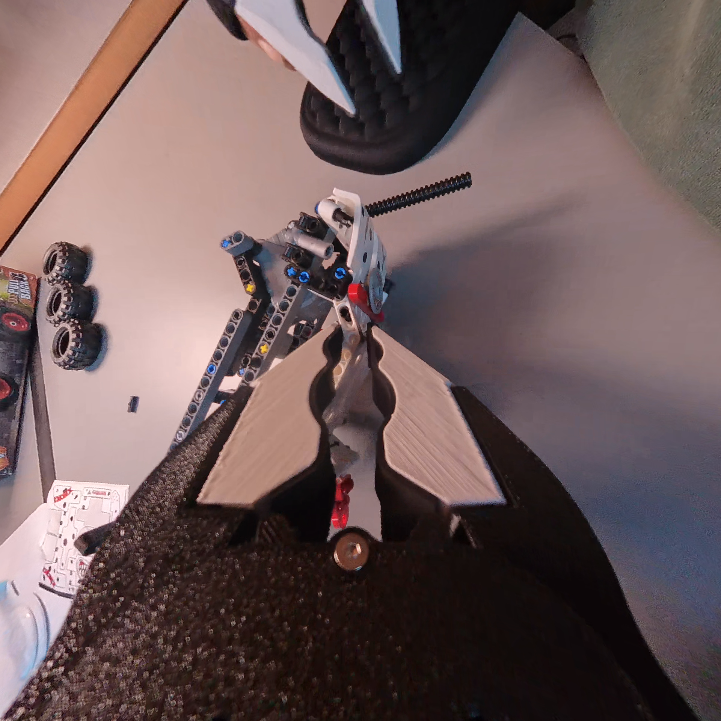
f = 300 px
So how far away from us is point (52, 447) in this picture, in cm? About 34.8 cm from the camera.
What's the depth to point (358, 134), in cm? About 20.5 cm from the camera.
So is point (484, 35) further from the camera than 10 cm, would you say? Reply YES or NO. YES
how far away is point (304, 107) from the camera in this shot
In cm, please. I'd say 23.0 cm.
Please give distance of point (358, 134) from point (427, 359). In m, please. Roughly 0.160 m.
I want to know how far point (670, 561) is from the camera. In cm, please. Approximately 13.0 cm.
